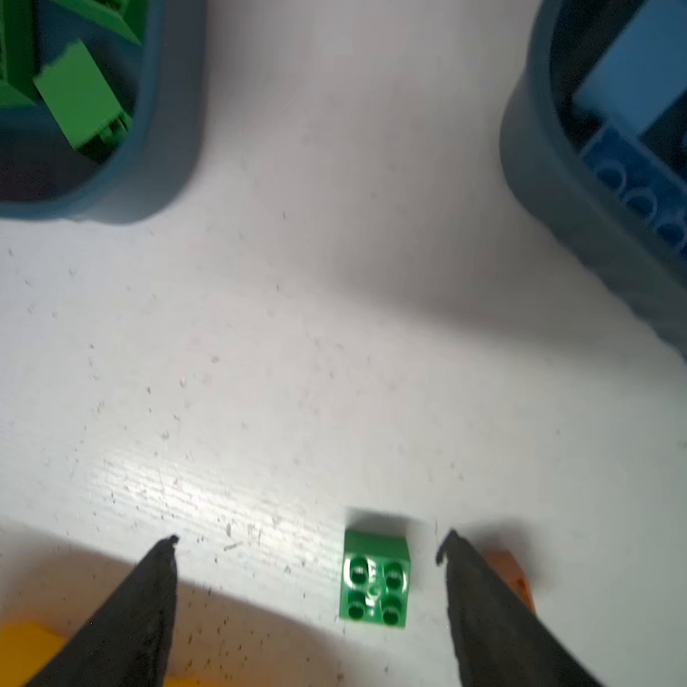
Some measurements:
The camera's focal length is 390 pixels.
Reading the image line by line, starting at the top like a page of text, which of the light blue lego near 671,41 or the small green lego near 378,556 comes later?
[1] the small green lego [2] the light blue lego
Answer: [1]
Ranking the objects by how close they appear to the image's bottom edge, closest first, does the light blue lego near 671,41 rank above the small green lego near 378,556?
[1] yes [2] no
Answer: [2]
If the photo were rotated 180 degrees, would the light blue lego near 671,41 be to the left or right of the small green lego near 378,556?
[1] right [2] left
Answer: [2]
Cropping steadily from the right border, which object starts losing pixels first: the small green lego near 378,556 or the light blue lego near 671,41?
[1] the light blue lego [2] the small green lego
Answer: [1]
